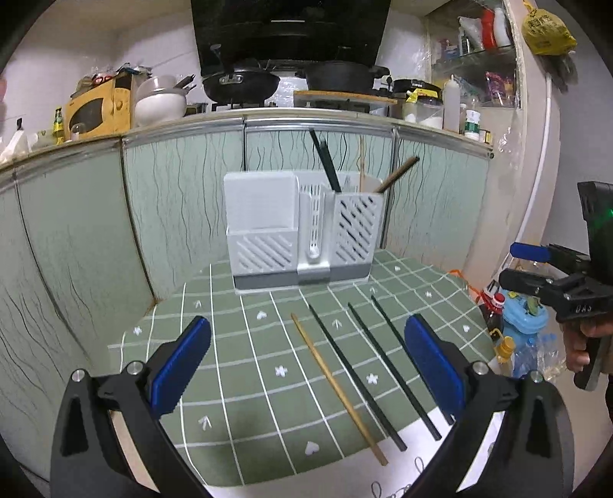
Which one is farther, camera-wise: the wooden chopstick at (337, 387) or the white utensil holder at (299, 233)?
the white utensil holder
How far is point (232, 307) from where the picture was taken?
13.5 inches
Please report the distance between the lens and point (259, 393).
8.7 inches
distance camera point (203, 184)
25.8 inches
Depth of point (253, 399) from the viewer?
8.4 inches
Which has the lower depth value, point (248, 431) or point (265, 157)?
point (248, 431)
